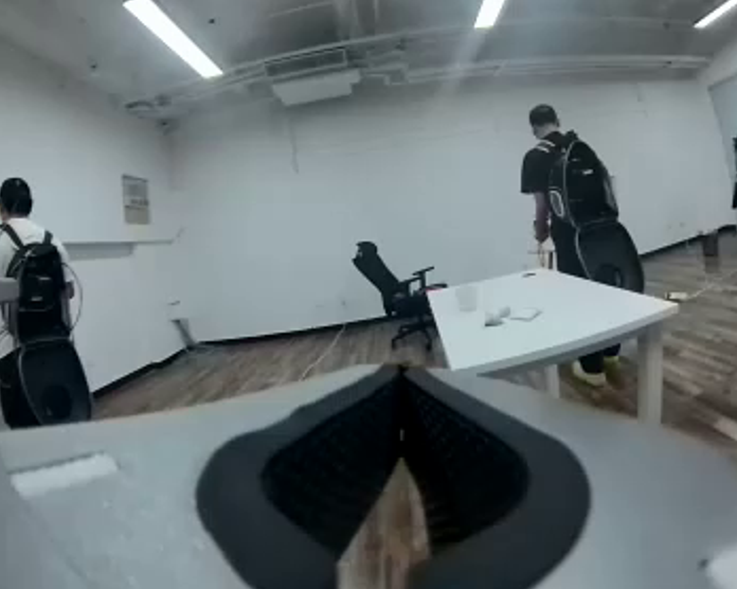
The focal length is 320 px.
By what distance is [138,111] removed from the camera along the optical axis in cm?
297.2

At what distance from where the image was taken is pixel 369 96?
327.6cm

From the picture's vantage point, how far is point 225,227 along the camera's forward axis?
360.7cm

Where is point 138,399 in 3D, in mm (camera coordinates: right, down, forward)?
(-1980, 979, 2563)

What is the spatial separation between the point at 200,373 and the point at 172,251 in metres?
1.642

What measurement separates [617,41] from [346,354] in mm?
5193

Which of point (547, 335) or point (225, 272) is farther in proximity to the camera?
point (225, 272)

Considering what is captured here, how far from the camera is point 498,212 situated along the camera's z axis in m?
3.465

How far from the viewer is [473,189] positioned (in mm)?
3434

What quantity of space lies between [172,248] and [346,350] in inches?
97.88

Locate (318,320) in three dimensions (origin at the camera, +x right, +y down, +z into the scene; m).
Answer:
(-0.570, 0.310, 3.759)

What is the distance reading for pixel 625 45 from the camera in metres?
2.664

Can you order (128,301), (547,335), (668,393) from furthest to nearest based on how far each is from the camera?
1. (128,301)
2. (668,393)
3. (547,335)

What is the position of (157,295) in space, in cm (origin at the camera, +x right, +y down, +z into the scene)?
(-248.9, 10.0, 356.0)

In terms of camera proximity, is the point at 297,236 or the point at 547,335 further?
the point at 297,236

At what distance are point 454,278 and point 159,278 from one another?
3.495 meters

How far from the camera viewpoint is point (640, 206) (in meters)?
3.323

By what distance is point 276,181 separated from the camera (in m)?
3.492

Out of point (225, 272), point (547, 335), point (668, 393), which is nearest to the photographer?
point (547, 335)

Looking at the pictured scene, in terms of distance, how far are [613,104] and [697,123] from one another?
5.699ft

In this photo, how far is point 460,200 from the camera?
3.461 m

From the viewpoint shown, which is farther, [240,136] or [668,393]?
[240,136]

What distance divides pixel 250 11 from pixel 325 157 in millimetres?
1717
